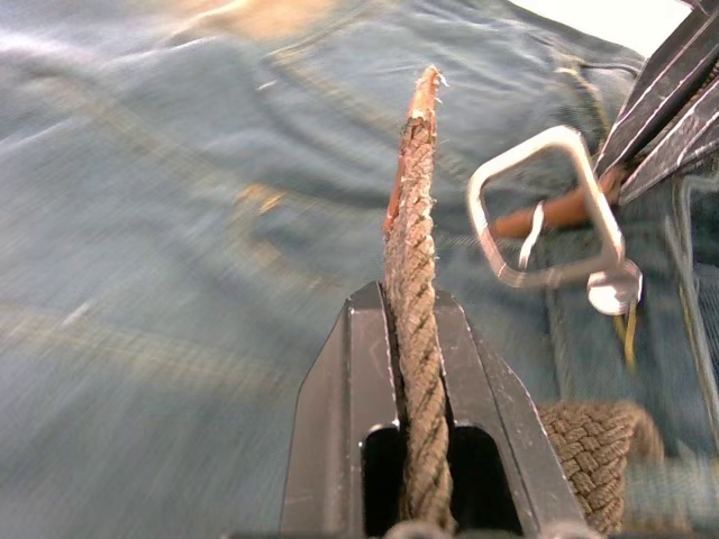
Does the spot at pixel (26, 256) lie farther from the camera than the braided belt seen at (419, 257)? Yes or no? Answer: yes
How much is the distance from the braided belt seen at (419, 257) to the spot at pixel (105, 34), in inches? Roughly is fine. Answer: 11 in
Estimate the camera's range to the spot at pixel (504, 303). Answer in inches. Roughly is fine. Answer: 7 in
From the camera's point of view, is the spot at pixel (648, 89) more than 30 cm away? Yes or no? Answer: no
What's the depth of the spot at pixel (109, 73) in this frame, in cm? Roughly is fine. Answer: 22 cm
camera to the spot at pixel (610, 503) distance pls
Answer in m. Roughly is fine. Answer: 0.08 m
